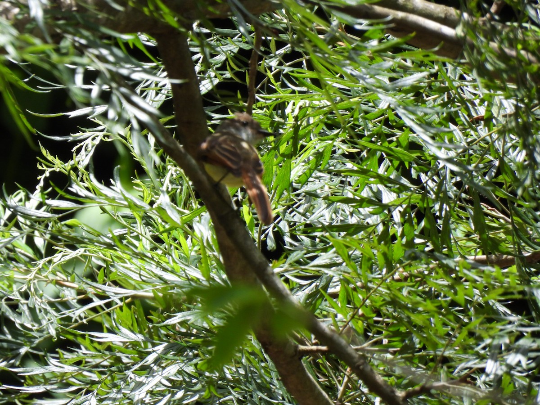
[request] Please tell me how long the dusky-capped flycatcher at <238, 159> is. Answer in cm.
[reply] 15.5 cm
